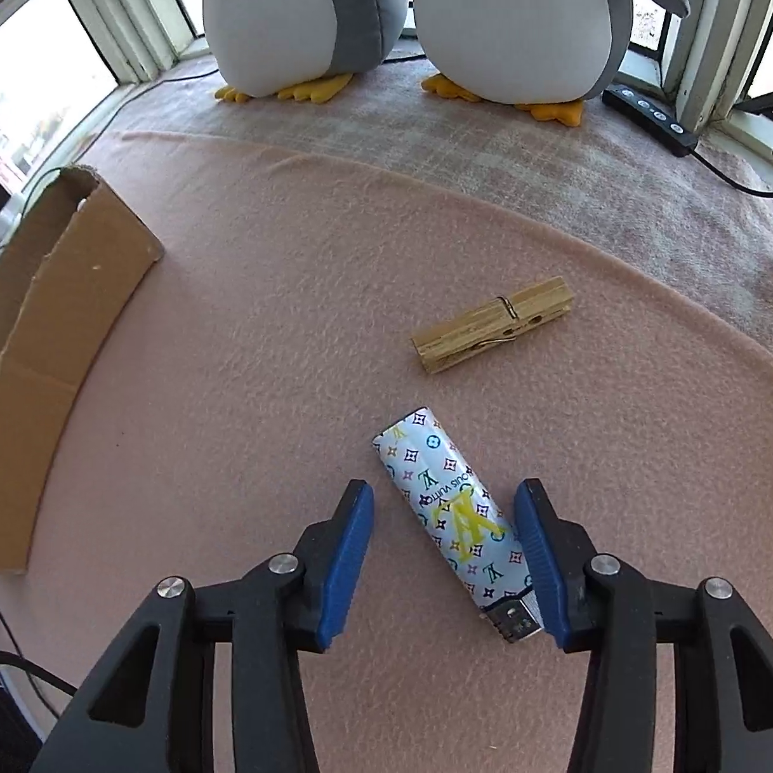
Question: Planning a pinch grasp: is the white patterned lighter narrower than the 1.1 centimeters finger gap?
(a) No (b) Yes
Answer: (a) No

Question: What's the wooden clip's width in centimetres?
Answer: 1.5 centimeters

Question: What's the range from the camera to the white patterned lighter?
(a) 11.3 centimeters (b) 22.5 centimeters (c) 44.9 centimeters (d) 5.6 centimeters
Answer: (a) 11.3 centimeters

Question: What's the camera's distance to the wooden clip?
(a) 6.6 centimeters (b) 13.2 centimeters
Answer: (b) 13.2 centimeters

